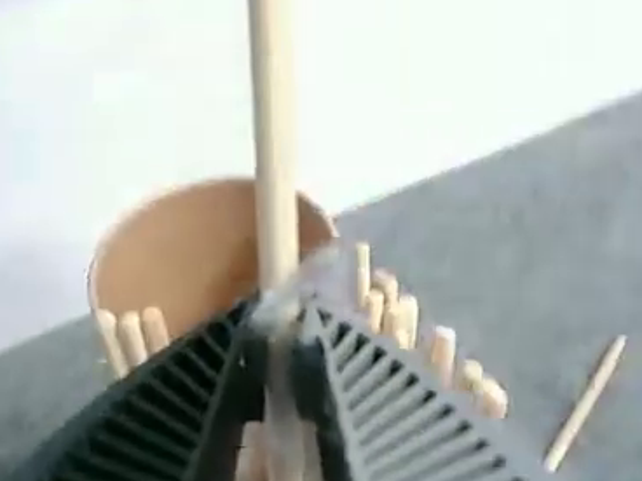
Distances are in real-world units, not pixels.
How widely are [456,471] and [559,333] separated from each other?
0.361 metres

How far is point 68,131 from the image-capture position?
1.393 ft

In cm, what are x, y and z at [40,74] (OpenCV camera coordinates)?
(-14.5, -8.6, 40.3)

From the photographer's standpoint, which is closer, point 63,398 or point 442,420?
point 442,420

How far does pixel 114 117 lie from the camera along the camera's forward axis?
43.2cm

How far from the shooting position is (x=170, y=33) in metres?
0.422

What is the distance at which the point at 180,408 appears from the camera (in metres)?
0.104

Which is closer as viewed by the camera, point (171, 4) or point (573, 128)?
point (171, 4)

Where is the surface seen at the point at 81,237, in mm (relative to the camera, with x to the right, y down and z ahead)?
(-140, -2, 460)

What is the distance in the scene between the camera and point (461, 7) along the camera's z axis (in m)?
0.494

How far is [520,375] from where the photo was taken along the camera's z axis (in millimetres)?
411

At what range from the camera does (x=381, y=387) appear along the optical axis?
0.341 ft

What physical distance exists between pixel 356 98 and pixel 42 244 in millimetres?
209

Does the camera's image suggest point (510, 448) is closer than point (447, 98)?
Yes

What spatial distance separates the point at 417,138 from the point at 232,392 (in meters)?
0.436

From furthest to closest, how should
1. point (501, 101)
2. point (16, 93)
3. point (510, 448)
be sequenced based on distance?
point (501, 101), point (16, 93), point (510, 448)

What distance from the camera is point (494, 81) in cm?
53.7

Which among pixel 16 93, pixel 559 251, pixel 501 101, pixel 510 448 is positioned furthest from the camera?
pixel 501 101

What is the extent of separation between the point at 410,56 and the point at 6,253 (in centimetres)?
27.1

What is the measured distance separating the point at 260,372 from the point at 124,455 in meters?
0.035

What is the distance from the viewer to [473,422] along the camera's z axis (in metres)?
0.096

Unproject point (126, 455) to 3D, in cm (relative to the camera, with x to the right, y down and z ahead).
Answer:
(-2.3, 2.5, 9.5)

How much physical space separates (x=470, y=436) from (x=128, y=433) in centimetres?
4.2
